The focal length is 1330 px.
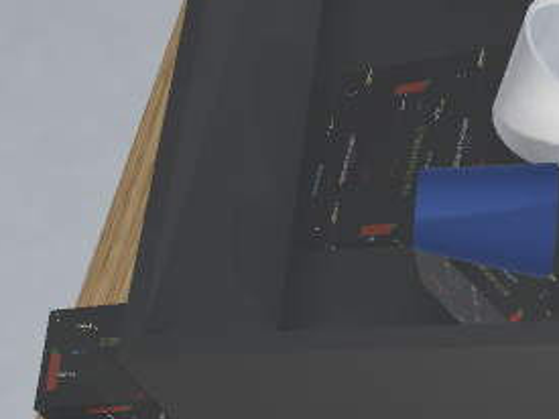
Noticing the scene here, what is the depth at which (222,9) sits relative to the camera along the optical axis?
3.002 ft

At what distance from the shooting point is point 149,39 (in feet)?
7.322

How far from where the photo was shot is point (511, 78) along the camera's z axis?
775 mm

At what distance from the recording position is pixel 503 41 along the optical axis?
107.3 cm

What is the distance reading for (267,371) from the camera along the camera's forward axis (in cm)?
74.8

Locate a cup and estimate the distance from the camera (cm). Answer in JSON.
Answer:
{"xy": [490, 214], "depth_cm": 75.3}

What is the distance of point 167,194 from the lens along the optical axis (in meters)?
0.808
